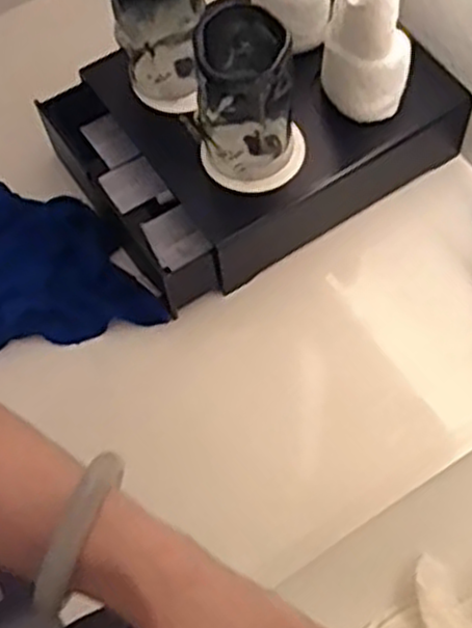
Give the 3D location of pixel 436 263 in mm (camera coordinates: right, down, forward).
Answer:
(175, -43, 672)

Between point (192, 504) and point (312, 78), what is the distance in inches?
14.84

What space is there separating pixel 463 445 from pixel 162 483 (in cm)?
24.4

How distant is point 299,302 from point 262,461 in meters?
0.14

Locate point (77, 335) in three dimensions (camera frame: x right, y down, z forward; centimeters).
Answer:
(-13.3, 2.0, 65.5)

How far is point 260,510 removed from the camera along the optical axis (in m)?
0.60

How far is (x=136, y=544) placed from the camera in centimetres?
28.2

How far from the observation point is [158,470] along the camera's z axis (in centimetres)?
62.4

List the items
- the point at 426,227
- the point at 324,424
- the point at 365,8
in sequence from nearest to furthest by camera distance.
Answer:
1. the point at 365,8
2. the point at 324,424
3. the point at 426,227

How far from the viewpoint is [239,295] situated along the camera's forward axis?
66.8 cm

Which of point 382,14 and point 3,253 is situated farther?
point 3,253

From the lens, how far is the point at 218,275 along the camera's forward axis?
2.117 feet

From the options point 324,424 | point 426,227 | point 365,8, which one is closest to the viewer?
point 365,8

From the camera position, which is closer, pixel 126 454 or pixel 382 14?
pixel 382 14

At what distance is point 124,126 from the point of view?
0.73 meters

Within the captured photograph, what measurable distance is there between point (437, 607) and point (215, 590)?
15.75 inches

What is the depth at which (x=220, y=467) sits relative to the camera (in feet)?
2.03

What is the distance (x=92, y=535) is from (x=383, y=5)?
0.43m

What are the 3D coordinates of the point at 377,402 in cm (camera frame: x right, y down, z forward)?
(11.7, 7.3, 62.5)

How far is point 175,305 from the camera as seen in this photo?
64.2cm

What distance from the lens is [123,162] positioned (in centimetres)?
71.7

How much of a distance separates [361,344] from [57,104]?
0.34 m

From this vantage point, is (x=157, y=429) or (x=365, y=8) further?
(x=157, y=429)
